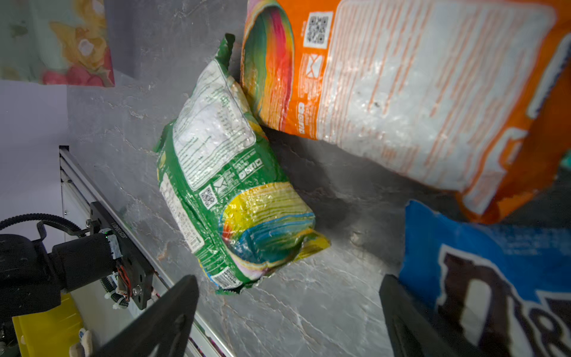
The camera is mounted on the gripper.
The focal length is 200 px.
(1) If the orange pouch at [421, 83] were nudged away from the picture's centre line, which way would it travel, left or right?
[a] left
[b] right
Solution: [b]
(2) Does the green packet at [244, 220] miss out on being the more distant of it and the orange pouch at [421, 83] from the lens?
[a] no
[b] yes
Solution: [a]
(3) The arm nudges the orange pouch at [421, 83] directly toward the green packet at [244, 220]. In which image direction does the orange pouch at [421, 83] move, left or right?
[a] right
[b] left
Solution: [b]
